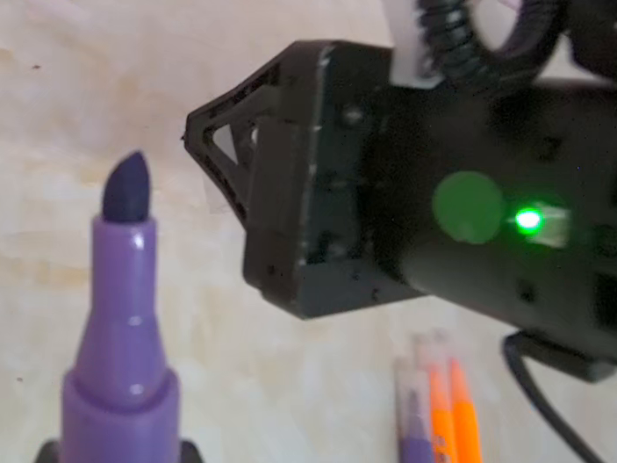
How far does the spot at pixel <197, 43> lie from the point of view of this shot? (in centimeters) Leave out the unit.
37.6

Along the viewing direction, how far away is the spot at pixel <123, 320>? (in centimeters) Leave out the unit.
6.6

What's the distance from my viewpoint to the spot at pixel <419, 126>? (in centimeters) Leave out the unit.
16.0

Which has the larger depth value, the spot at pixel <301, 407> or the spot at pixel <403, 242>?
spot at pixel <301, 407>

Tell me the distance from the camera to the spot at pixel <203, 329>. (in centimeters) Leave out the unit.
30.9

